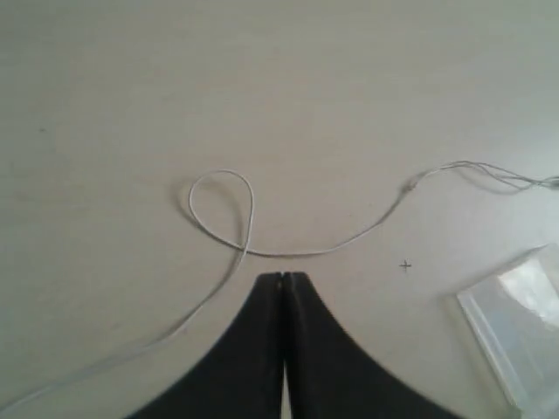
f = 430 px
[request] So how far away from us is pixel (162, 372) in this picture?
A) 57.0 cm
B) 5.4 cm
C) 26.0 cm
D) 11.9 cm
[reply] C
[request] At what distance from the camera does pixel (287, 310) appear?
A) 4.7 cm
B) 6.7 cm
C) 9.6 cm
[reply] C
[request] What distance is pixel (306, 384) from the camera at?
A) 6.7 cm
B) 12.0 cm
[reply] A
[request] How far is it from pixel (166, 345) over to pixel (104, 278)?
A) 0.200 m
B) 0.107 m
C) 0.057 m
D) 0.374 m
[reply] C
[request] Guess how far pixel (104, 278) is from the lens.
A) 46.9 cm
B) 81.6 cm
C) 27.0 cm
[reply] C
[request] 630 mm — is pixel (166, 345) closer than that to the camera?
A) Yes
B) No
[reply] A
